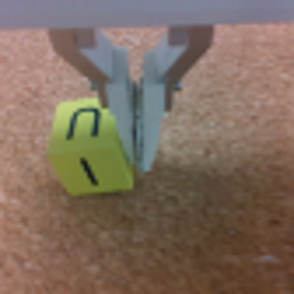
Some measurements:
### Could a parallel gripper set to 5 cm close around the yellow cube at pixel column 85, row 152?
Yes.

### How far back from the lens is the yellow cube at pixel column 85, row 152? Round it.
Roughly 16 cm.

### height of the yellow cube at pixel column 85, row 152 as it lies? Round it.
Roughly 4 cm.

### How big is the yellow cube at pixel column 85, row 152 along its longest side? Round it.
Roughly 4 cm.

